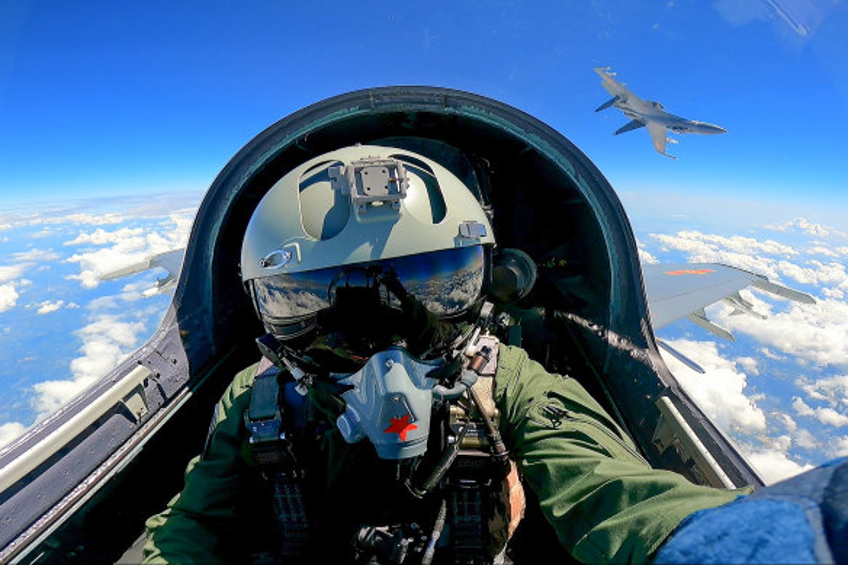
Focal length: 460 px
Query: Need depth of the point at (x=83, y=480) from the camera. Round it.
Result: 55cm
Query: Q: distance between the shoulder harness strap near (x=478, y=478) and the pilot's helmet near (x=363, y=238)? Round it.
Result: 30cm
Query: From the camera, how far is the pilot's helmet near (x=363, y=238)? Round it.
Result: 49cm
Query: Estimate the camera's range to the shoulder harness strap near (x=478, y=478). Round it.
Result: 52cm
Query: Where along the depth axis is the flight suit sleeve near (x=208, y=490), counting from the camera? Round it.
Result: 52cm
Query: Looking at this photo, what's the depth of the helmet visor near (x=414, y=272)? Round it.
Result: 50cm
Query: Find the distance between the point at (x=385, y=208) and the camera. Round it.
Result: 51cm
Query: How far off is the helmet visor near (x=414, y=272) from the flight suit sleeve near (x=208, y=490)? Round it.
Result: 34cm
